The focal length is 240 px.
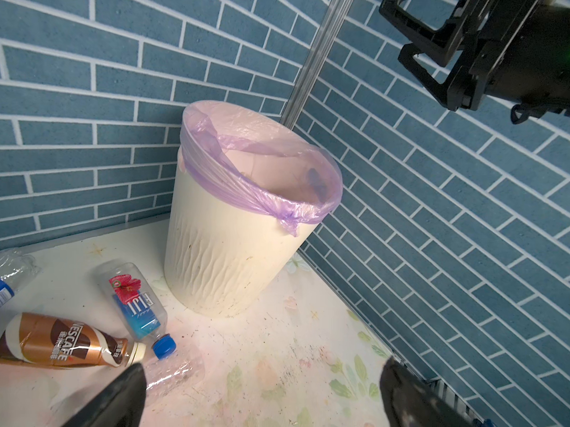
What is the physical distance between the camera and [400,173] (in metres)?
0.603

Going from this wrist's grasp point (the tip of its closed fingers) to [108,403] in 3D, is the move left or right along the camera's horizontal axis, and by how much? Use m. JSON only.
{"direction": "left", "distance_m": 0.045}

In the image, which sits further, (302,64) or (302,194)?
(302,64)

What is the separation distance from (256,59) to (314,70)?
0.186 meters

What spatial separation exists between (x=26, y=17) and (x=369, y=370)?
0.785 meters

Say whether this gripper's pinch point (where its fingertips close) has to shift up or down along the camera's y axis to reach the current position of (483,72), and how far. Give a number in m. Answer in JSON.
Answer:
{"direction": "up", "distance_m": 0.150}

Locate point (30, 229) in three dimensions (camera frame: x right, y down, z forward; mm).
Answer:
(-454, 25, 382)

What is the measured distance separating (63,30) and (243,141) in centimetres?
27.6

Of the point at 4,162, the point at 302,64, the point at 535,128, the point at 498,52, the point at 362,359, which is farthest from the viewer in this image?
the point at 302,64

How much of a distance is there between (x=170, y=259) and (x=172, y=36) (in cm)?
34.5

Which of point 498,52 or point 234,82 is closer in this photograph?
point 498,52

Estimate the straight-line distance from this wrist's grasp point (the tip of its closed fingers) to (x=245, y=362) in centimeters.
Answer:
39.7

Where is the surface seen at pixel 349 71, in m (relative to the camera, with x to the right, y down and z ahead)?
(0.151, -0.316, 0.622)

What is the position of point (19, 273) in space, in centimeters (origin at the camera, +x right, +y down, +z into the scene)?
(-38.1, 7.8, 30.2)

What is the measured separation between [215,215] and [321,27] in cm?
53.8

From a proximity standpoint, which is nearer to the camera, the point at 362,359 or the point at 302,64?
the point at 362,359

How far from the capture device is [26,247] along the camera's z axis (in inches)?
14.97

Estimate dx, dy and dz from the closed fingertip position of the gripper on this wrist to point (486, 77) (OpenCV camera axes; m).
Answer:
(0.150, -0.147, 0.103)

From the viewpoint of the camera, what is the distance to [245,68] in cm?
52.3

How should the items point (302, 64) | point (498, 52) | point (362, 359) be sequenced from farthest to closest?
1. point (302, 64)
2. point (362, 359)
3. point (498, 52)

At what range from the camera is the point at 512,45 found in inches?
7.62

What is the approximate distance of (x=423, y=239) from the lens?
60.1cm

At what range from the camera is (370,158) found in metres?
0.635

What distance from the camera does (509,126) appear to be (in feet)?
1.604

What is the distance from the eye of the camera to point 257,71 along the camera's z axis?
552mm

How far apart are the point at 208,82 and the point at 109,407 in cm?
51.4

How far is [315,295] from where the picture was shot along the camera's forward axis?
63.9 centimetres
